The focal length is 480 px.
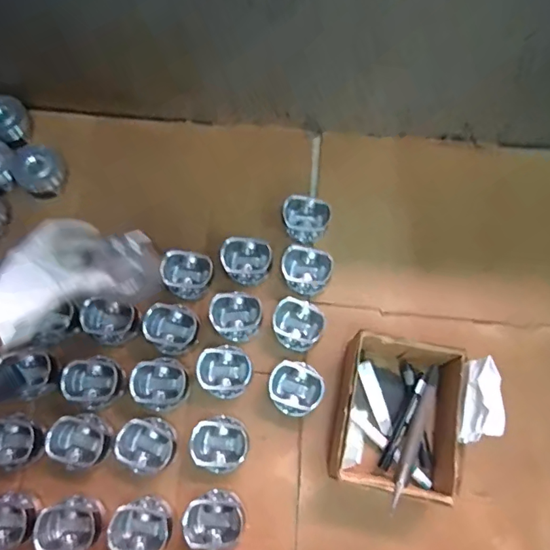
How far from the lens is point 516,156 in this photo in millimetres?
823

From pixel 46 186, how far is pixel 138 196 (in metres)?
0.197

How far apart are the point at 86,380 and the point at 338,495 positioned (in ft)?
1.321

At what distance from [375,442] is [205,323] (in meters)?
0.300

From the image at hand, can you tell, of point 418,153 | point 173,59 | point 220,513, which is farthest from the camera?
point 418,153

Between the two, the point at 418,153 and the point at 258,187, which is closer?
the point at 418,153

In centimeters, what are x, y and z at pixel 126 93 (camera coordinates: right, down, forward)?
(-25.3, -31.0, 81.8)

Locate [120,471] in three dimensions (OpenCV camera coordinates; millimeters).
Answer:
(-220, 280, 684)

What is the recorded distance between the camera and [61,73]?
0.758 m

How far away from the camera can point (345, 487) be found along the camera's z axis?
2.216 ft

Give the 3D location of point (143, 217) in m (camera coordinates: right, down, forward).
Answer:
(-0.269, -0.118, 0.978)

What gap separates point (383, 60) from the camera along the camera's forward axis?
25.75 inches

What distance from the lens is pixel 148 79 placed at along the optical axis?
2.632 feet

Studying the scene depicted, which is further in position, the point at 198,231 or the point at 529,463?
the point at 198,231

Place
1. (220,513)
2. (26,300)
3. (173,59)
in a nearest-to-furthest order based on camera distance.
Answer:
(26,300)
(220,513)
(173,59)

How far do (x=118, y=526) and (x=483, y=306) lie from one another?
62.8 centimetres

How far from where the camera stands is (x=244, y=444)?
67.6 cm

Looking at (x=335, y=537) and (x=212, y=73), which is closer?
(x=335, y=537)

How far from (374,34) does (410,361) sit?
0.455 metres

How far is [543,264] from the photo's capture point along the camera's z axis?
2.561ft

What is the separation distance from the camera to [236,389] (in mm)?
682

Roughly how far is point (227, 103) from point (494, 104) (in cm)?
45.6

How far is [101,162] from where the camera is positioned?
850mm
